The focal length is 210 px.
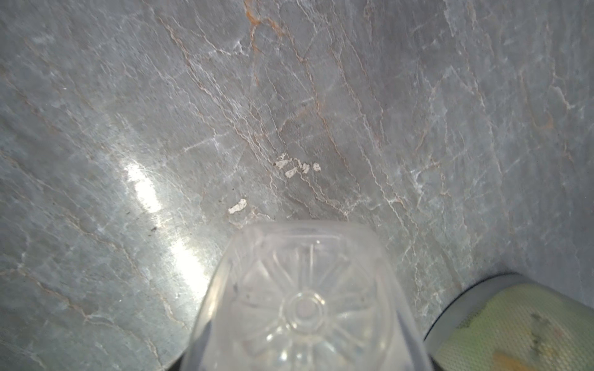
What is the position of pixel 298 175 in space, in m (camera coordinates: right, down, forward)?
(-0.002, -0.005, 0.169)

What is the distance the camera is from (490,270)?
24.4cm

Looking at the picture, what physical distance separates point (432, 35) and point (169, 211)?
0.24 m

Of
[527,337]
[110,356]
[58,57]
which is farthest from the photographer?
[527,337]

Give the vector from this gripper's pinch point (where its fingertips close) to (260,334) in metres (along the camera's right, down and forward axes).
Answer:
(-0.019, 0.018, 0.007)

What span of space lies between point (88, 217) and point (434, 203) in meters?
0.28

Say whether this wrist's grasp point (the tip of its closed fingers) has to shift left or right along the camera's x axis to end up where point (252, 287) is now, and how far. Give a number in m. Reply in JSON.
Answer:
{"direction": "left", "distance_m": 0.025}

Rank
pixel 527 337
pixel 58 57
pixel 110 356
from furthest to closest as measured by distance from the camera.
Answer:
pixel 527 337 → pixel 110 356 → pixel 58 57

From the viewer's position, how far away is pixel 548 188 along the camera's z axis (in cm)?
23.9

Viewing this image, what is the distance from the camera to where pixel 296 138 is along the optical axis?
0.533 feet

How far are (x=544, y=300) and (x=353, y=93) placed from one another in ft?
0.90

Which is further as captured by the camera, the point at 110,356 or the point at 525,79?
the point at 525,79

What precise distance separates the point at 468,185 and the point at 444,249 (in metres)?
0.07

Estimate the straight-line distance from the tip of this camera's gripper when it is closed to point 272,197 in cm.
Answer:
8.6

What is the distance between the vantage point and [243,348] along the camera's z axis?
65 millimetres

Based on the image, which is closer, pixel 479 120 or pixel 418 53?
pixel 418 53

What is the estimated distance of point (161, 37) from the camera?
0.13m

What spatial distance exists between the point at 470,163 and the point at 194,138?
0.25 metres

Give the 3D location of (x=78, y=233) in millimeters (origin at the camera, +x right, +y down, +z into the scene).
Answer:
(-151, 33, 142)

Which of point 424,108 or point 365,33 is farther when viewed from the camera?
point 424,108

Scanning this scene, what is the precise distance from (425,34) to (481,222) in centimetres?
18.8

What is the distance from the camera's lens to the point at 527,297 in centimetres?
21.5

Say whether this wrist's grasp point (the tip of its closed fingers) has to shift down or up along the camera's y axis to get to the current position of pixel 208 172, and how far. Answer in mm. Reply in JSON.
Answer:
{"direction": "up", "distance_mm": 58}

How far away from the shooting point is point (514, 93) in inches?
7.93

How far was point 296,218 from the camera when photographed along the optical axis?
0.576 feet

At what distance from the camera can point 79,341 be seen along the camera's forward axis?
15.6cm

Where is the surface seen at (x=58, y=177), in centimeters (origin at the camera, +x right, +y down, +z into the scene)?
(-15.5, -0.3, 13.3)
